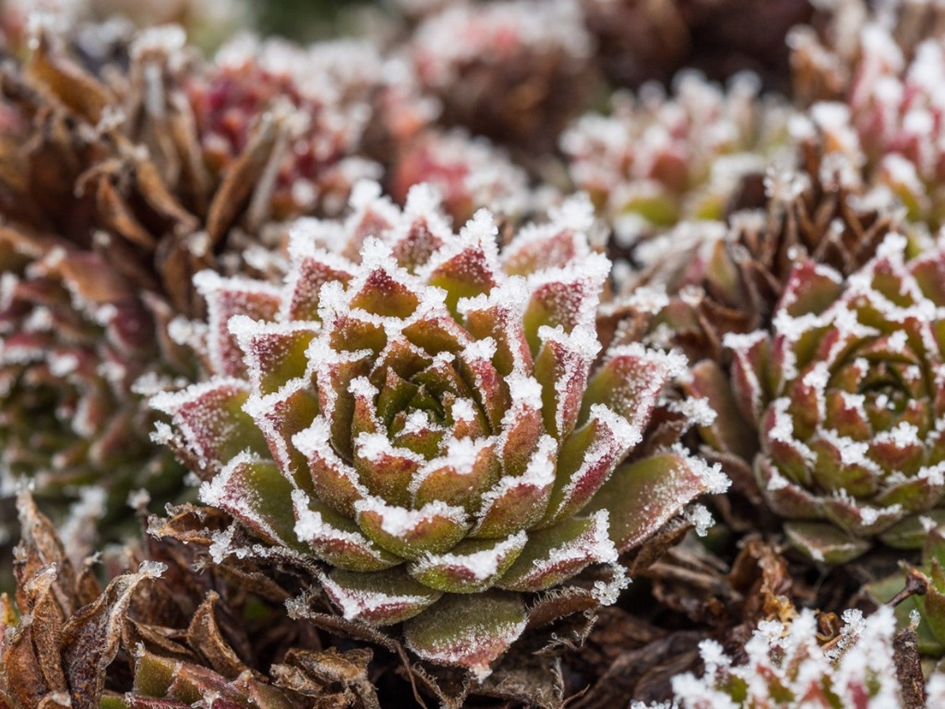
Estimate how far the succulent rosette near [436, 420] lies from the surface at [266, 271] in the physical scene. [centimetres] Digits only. 3.6
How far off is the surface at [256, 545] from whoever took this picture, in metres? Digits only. 0.140
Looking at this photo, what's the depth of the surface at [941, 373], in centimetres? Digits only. 15.2
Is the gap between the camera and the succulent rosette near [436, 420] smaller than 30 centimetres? Yes.
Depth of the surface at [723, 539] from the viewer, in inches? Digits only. 6.6
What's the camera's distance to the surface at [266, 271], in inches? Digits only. 6.5
